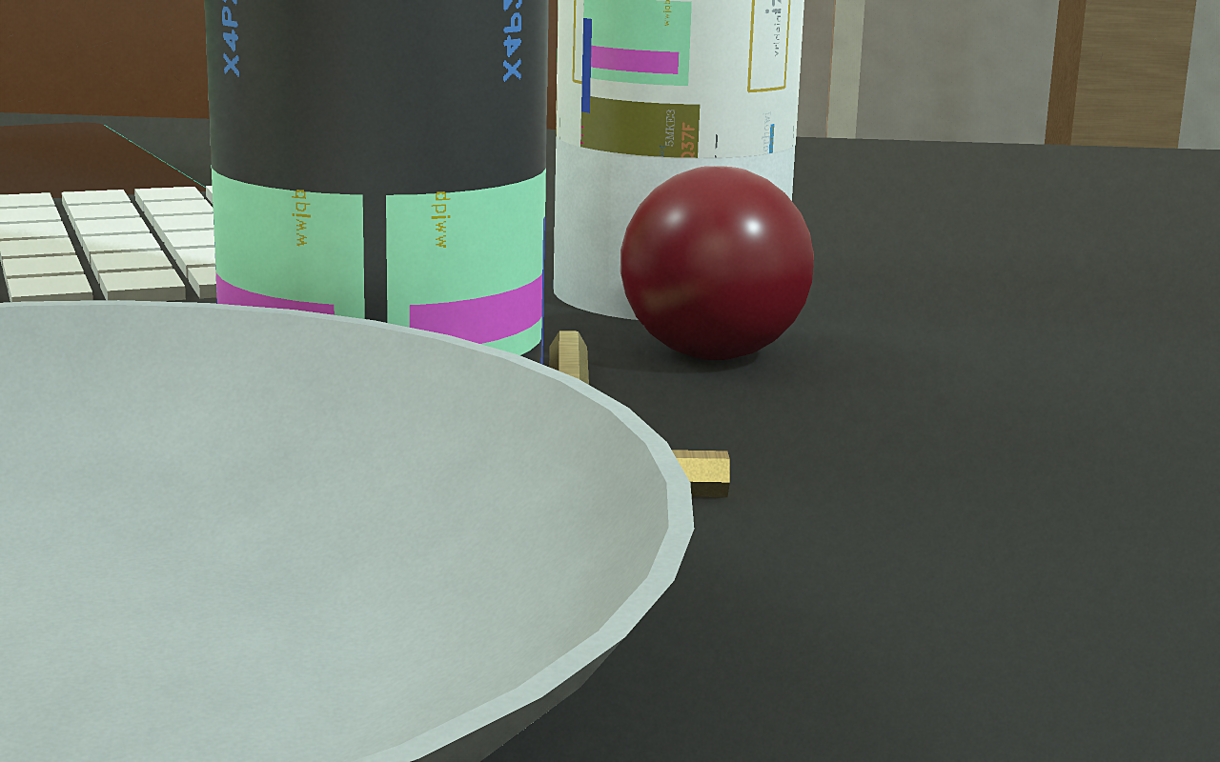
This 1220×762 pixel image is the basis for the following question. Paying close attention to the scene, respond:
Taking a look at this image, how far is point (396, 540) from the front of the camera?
0.825ft

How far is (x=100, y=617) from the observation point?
0.237m

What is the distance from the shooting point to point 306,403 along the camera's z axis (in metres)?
0.278

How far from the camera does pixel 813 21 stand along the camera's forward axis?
4.677m

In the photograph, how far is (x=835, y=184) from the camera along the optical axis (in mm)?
591

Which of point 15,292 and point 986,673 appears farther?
point 15,292

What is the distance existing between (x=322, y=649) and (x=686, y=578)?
62mm

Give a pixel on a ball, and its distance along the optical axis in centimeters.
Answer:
[717,262], 35.6 centimeters

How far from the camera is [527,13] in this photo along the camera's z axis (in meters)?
0.298

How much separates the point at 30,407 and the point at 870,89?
4415 millimetres

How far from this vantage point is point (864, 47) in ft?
14.914

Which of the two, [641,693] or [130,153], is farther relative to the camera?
[130,153]

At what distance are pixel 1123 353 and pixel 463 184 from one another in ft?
0.583

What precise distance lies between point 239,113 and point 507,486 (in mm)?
91

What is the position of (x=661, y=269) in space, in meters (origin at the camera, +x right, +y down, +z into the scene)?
(0.011, -0.024, 0.360)

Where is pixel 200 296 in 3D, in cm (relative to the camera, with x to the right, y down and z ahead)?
(-8.8, -1.8, 36.5)

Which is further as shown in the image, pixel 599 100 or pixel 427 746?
pixel 599 100

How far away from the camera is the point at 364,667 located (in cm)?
22.5
